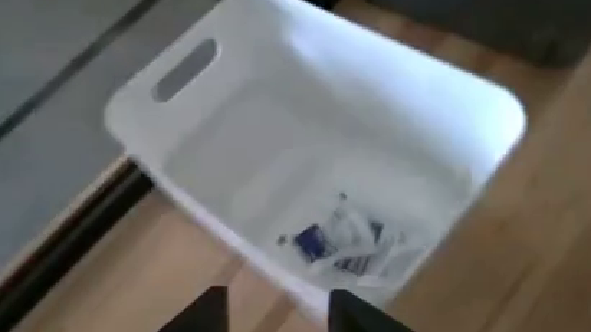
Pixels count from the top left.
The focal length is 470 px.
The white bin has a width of 14 cm.
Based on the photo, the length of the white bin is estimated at 20 cm.
